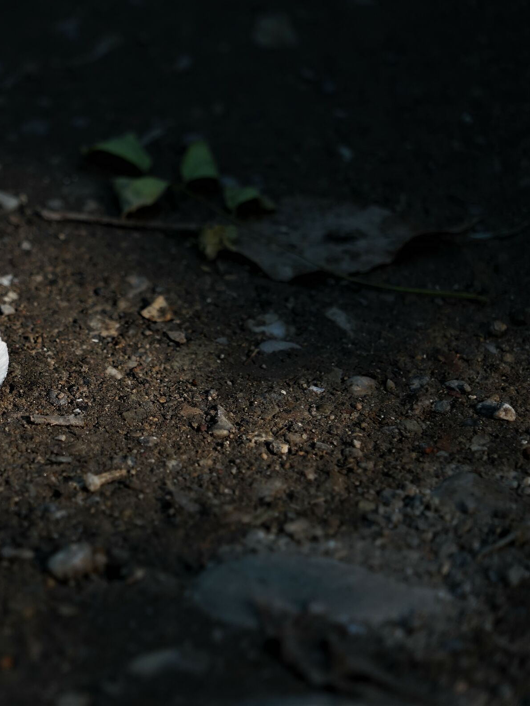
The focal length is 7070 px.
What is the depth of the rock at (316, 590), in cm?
110.0
